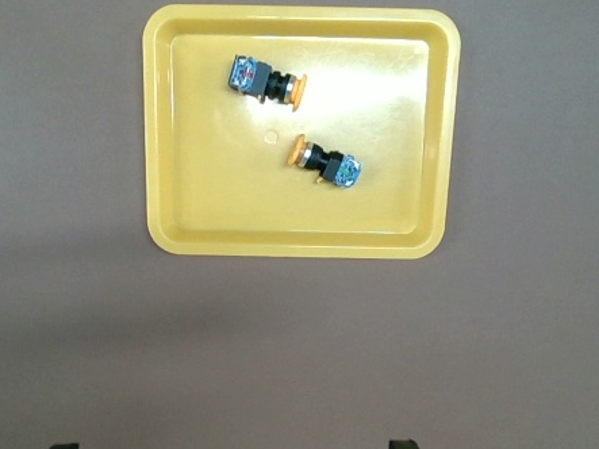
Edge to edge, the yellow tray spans 33.1cm.
